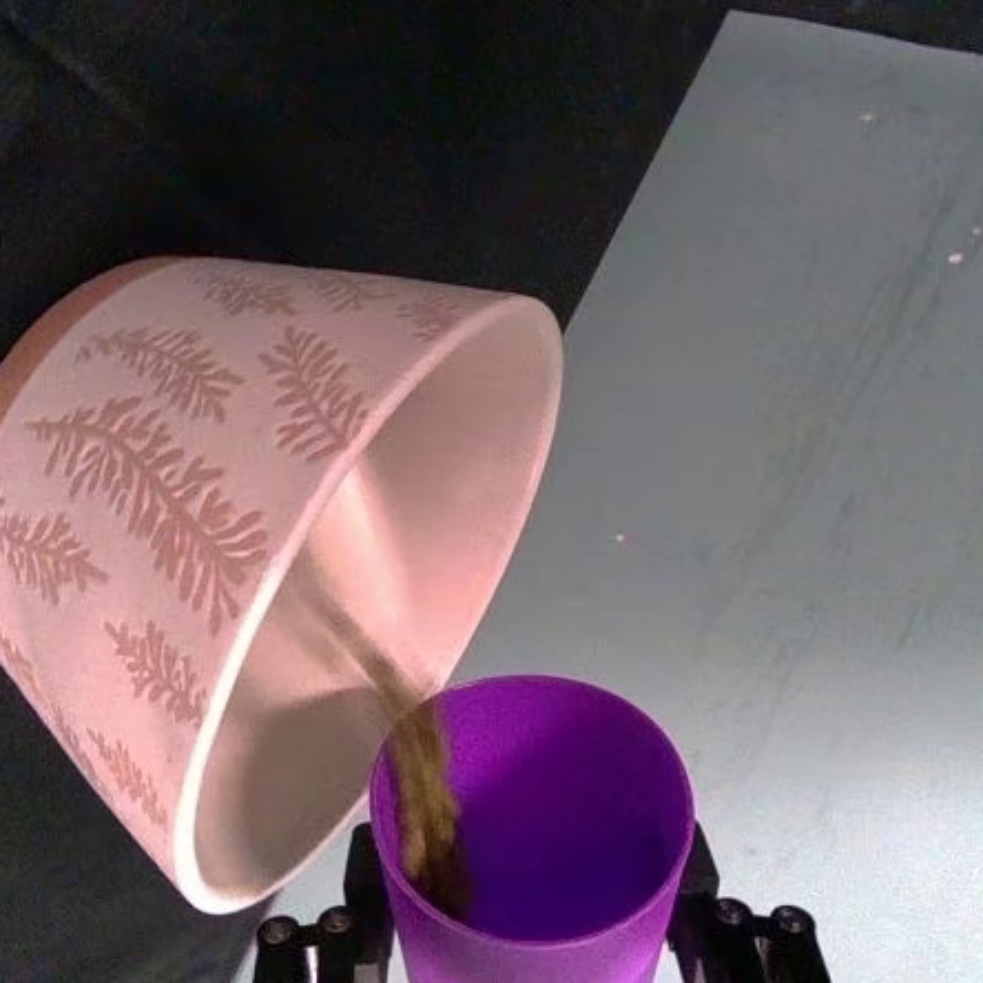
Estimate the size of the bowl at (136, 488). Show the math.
Actual size ≈ 10.0 cm
Opposite edges: (68, 753), (388, 277)
Apparent size = √((388 - 68)² + (753 - 277)²) = 574 px
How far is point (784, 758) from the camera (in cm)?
69.0
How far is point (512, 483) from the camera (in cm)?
22.4
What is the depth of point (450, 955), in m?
0.133
